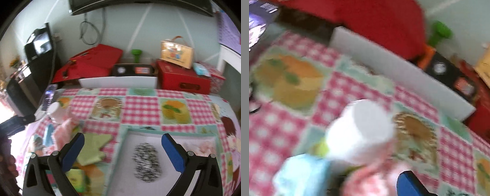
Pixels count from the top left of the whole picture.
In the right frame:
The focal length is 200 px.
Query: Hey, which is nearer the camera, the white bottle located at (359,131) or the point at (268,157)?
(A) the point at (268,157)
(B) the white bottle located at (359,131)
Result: B
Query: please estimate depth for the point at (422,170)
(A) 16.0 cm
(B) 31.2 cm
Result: B
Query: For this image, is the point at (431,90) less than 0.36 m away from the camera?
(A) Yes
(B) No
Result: B
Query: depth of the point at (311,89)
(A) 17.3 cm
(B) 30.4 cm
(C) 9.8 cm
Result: B
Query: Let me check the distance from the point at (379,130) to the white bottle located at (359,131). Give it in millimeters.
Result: 22 mm
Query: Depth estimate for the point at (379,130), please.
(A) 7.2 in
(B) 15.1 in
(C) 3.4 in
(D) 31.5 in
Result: A
